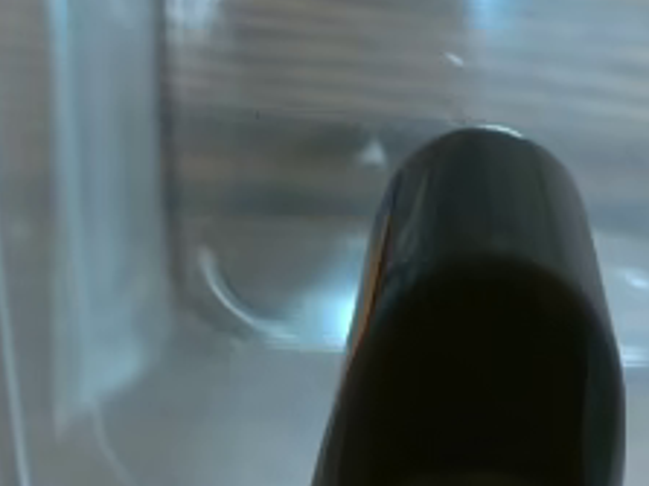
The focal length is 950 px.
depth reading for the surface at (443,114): 0.236 m
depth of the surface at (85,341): 0.261 m
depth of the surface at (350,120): 0.237 m
